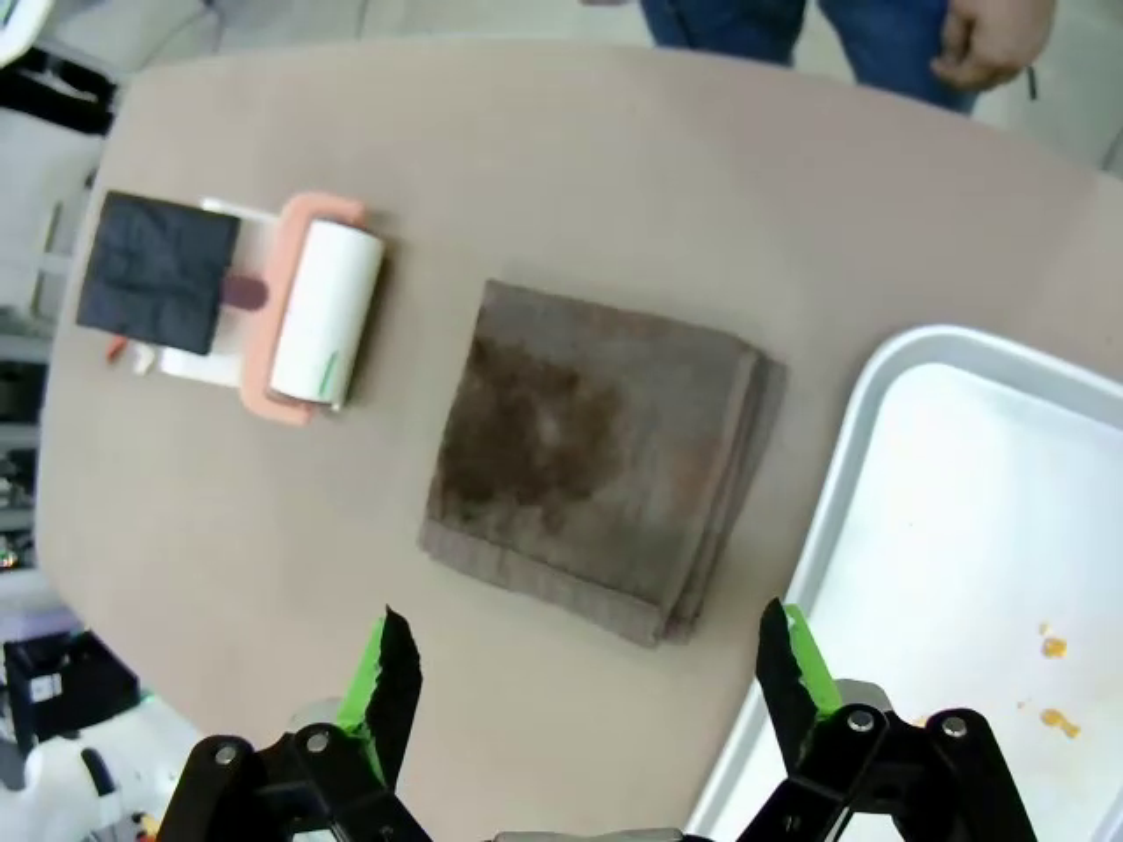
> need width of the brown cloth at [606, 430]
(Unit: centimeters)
16.7 centimeters
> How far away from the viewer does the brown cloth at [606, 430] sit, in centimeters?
33.2 centimeters
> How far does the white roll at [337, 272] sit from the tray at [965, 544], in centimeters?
36.7 centimeters
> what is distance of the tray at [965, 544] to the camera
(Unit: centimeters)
27.2 centimeters
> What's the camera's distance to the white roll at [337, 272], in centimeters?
34.4 centimeters
